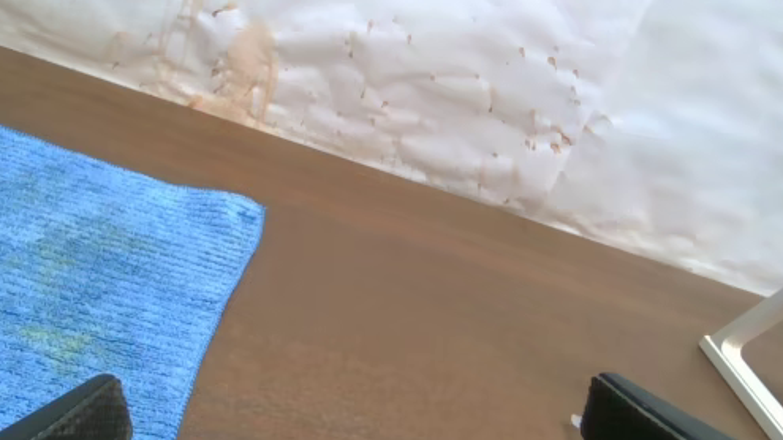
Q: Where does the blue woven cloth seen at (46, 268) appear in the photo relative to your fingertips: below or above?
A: above
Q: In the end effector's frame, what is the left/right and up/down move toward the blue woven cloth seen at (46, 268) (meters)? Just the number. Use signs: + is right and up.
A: [-0.199, -0.098]
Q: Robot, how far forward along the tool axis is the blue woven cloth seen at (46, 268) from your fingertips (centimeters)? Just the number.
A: 19.0
